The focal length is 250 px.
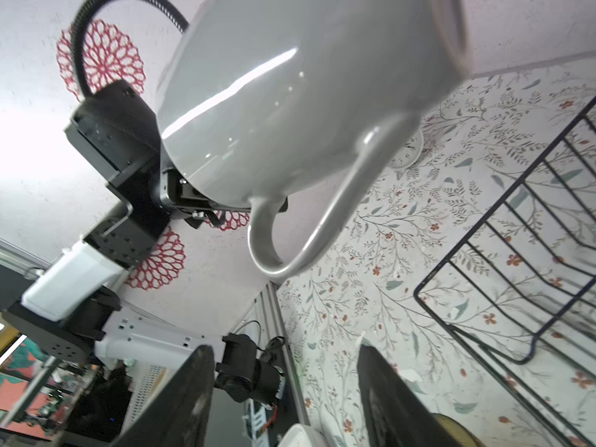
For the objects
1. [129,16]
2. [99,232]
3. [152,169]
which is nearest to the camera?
[152,169]

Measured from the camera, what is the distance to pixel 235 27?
71 mm

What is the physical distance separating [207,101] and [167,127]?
0.084 feet

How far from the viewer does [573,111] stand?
1.287ft

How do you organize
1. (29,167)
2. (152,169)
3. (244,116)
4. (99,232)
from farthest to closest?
(29,167), (99,232), (152,169), (244,116)

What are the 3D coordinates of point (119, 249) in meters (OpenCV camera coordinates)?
(-0.194, 0.026, 0.261)

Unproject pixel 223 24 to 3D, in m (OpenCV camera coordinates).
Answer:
(-0.023, -0.056, 0.073)

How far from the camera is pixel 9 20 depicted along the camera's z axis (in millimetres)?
456

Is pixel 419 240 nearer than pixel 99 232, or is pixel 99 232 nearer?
pixel 99 232

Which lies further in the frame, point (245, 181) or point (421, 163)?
point (421, 163)

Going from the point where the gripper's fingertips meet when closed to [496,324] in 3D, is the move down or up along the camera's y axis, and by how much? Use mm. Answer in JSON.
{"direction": "down", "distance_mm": 65}

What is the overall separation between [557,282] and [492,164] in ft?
0.716

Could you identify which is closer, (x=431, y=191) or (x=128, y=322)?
(x=128, y=322)

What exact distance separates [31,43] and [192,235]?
497 mm

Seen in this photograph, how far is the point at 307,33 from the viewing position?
64 millimetres

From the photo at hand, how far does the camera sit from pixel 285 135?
8.1cm

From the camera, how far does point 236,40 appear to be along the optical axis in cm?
7.2

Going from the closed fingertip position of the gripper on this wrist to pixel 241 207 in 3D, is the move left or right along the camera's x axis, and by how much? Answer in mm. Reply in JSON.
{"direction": "left", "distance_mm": 22}

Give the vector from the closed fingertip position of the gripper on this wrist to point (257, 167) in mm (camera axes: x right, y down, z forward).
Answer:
(-11, -69, -3)

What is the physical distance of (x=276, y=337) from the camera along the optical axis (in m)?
0.604

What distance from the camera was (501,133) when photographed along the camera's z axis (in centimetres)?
46.4

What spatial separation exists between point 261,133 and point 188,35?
1.58 inches

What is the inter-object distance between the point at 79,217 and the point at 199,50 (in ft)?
2.434

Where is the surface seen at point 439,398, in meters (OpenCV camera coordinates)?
(0.172, 0.199, 0.318)

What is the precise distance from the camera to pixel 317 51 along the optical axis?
0.064 meters

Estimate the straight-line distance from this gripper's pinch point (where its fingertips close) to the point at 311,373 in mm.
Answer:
444

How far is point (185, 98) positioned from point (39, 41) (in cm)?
69.6
